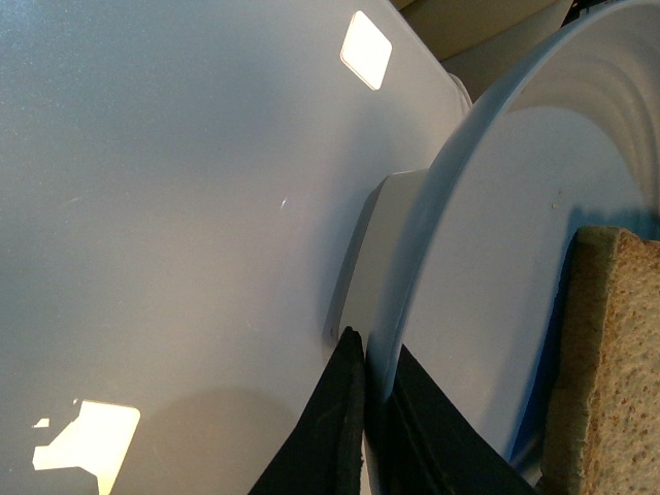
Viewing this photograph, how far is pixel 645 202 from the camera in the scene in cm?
17.3

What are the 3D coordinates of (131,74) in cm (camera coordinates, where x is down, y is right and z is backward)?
(-14.8, -16.4, -33.7)

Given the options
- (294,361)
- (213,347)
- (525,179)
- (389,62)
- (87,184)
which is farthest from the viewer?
(389,62)

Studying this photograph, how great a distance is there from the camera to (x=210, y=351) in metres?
0.378

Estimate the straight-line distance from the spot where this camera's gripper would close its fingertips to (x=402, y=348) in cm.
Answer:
1.7

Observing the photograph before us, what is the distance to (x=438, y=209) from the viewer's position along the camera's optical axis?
81 mm

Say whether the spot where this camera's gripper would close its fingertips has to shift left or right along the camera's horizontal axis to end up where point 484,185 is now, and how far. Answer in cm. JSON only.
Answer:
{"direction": "right", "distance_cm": 3.6}

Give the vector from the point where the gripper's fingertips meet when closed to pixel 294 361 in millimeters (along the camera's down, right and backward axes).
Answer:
(94, -46, -336)

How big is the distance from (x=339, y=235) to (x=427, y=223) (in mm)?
402

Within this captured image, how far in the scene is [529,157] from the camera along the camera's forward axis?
0.129 metres

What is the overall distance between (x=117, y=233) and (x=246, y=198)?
0.408 feet

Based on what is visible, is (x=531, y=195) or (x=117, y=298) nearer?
(x=531, y=195)

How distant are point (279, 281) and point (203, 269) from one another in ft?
0.273

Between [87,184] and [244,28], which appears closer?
[87,184]

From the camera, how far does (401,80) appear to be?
56.6cm

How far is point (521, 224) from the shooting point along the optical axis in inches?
5.23

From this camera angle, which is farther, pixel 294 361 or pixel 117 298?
pixel 294 361

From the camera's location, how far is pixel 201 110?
1.238 feet

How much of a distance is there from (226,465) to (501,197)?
1.218 ft

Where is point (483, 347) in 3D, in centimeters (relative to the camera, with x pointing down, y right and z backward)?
(3.0, 4.9, -13.1)

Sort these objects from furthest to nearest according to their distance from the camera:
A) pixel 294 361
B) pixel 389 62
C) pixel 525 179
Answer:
pixel 389 62, pixel 294 361, pixel 525 179

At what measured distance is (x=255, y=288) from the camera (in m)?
0.410

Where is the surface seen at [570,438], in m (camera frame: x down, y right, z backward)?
(0.063, 0.082, -0.139)

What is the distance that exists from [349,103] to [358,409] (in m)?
0.476

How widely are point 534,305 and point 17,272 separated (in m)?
0.324

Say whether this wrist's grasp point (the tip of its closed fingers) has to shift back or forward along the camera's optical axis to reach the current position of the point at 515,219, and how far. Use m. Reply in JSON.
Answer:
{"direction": "forward", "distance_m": 0.029}

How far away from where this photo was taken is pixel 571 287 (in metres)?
0.152
